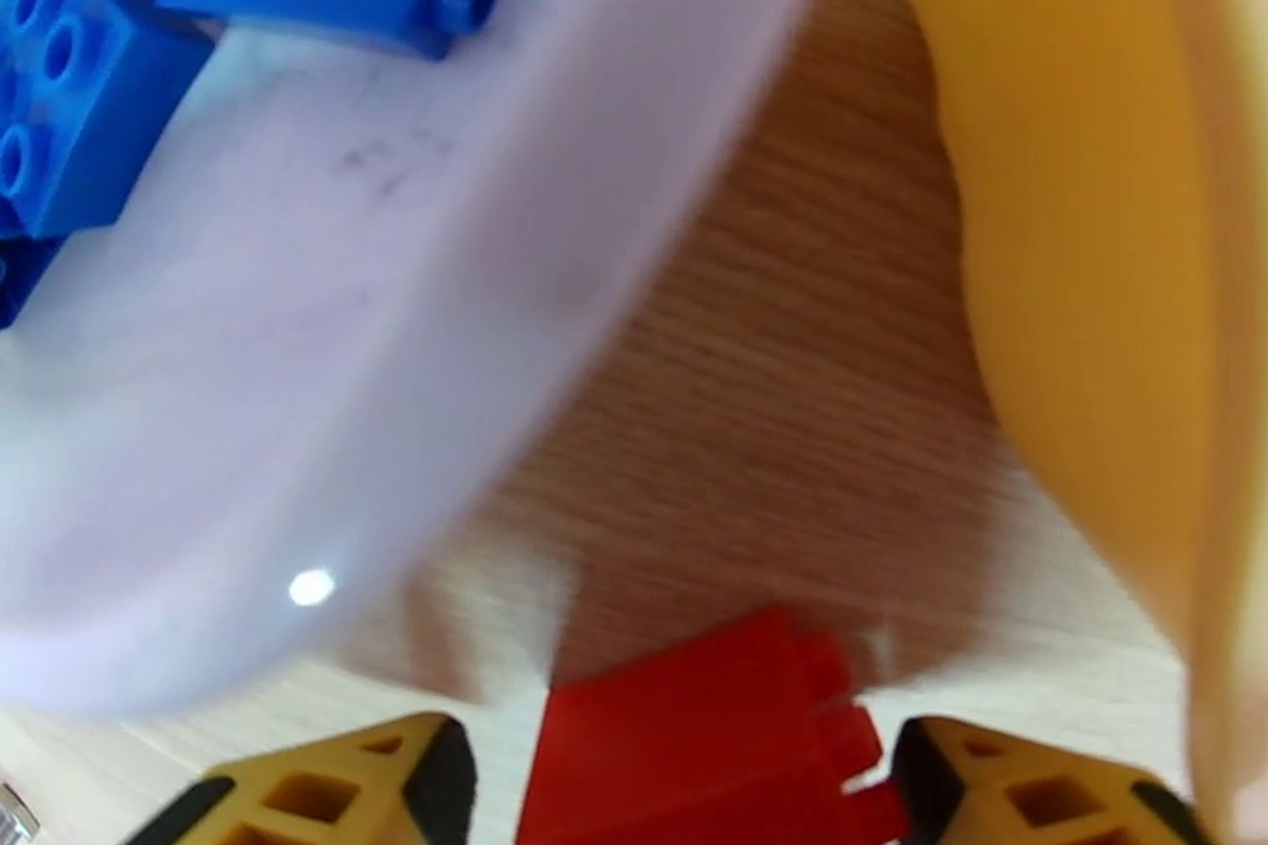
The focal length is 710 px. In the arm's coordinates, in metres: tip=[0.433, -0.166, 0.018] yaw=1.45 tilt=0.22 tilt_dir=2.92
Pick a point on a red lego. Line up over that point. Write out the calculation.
Red lego: pixel (705, 772)
Going straight down, the gripper lands at: (693, 752)
Offset right in the picture ≈ -0.001 m
Offset up in the picture ≈ 0.013 m, after correcting for the viewing angle (in raw pixels, the point is below the landing spot)
Picture right, in the arm's axes = (cos(yaw), sin(yaw)) = (cos(1.45), sin(1.45)) = (0.121, 0.993)
Picture up, in the arm's axes = (-sin(yaw), cos(yaw)) = (-0.993, 0.121)
Move = offset right * picture right + offset up * picture up = -0.001 * (0.121, 0.993) + 0.013 * (-0.993, 0.121) = (-0.013, 0.001) m
Target = tip + move = (0.433, -0.166) + (-0.013, 0.001) = (0.420, -0.165) m
Distance to move = sqrt((-0.013)^2 + 0.001^2) = 0.013 m
Lined up before moving (within 0.02 m)? 0.013 < 0.02, so yes
